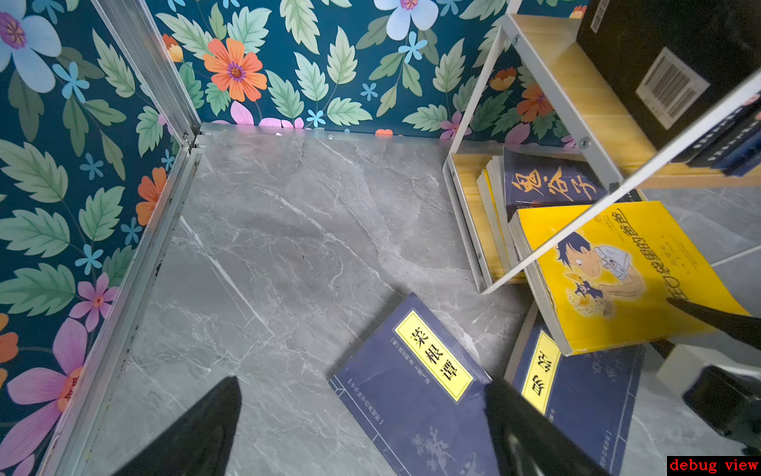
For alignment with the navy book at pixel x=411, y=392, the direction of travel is right.
